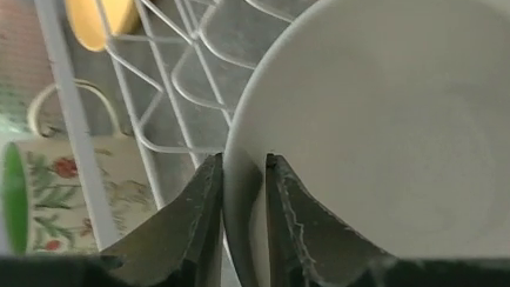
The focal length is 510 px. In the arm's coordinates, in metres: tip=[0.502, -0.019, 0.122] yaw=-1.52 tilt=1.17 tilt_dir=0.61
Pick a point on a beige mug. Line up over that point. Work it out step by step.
Beige mug: at (44, 209)
Where the gripper would land: (330, 158)
Gap right in the image ≈ -0.280 m
Gap up in the image ≈ -0.057 m
Image right, in the arm's axes = (cos(yaw), sin(yaw)) = (cos(-1.52), sin(-1.52)) = (0.051, -0.999)
Image up, in the arm's axes = (-sin(yaw), cos(yaw)) = (0.999, 0.051)
Move = gap right × image right + gap up × image up = -0.280 × (0.051, -0.999) + (-0.057) × (0.999, 0.051) = (-0.071, 0.277) m
Goal = tip + move = (0.502, -0.019) + (-0.071, 0.277) = (0.431, 0.258) m
Length of the move = √((-0.071)² + 0.277²) = 0.286 m
Lined up before the move (within 0.02 m)? 0.286 ≥ 0.02, so no
